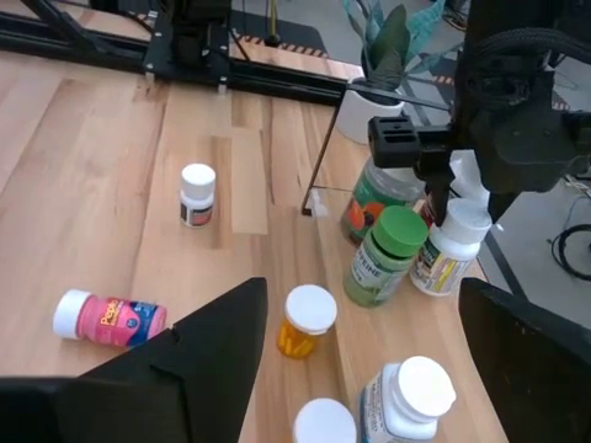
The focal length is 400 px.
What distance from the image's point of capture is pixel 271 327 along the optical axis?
1.286 feet

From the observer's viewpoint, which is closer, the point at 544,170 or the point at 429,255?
the point at 544,170

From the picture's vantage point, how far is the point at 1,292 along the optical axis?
36.1 centimetres

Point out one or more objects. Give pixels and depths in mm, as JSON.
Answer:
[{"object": "green bottle", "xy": [384, 252], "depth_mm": 330}, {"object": "white-capped medicine bottle", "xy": [445, 252], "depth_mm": 359}]

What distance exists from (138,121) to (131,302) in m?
0.30

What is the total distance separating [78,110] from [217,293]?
1.078ft

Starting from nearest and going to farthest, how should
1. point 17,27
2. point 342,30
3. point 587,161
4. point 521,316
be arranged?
point 521,316 → point 587,161 → point 17,27 → point 342,30

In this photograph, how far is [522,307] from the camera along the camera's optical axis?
81 millimetres

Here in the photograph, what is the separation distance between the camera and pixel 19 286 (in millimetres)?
368

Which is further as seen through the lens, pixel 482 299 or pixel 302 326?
pixel 302 326

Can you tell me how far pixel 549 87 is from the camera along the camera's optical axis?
25.2cm

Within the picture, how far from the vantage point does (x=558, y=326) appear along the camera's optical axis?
7.1cm

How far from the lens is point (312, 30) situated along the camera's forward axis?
292.8 cm

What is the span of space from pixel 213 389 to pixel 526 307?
0.07m

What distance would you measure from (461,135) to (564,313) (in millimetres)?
1720

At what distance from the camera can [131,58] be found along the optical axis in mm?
620

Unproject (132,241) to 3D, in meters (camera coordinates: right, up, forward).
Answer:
(-0.166, -0.021, 0.425)

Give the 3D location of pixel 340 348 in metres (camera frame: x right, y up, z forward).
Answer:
(0.040, -0.112, 0.347)
